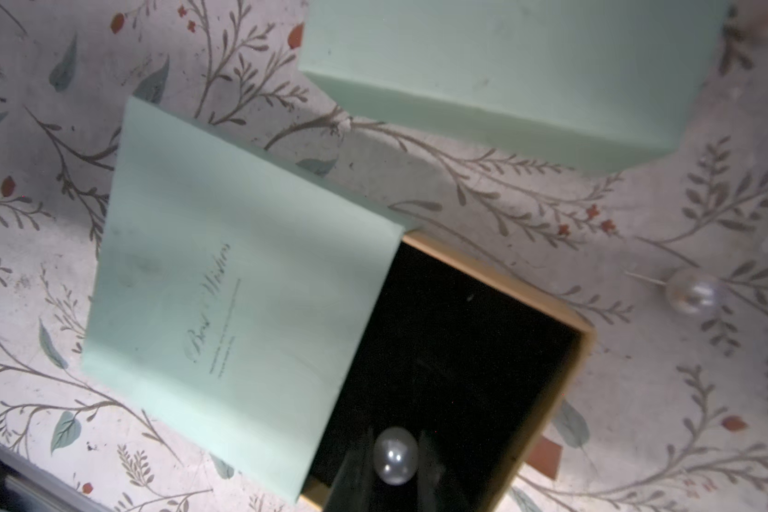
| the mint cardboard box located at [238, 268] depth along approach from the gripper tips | 22 millimeters |
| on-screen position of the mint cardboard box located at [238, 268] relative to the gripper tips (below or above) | above |
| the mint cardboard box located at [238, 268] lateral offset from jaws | 50 millimeters to the left |
